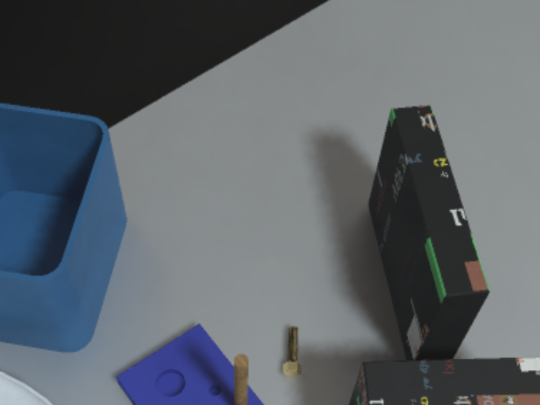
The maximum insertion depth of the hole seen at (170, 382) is 0.5 cm.
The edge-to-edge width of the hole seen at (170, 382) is 1.4 cm.
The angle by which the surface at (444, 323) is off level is 90°.
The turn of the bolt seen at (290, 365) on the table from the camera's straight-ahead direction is 0°.
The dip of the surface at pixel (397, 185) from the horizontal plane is 90°.
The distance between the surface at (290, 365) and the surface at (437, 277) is 9.0 cm.
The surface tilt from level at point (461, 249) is 0°.
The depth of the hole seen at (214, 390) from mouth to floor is 0.4 cm.
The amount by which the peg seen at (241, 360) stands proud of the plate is 5.8 cm.
